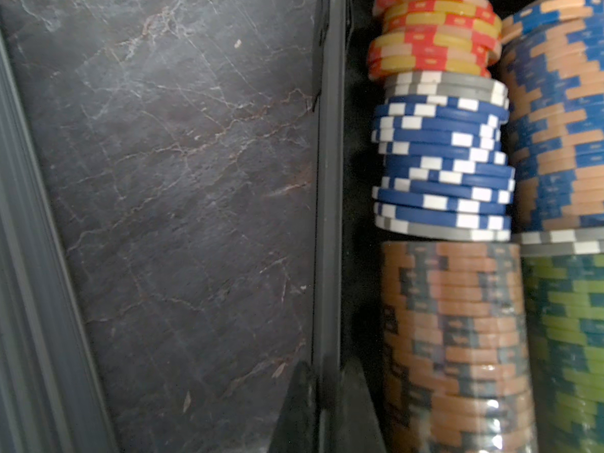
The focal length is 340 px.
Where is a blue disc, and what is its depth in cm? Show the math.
Pixel: (442, 218)
Endpoints: (374, 210), (510, 225)
Apparent size = sqrt((510 - 374)^2 + (225 - 210)^2) = 137 px
Real size: about 3.6 cm
Distance from the camera = focal length * real size / apparent size = 340 * 3.6 / 137 = 8.9 cm
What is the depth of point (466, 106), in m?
0.094
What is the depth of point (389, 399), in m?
0.092
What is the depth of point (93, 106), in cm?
13.4
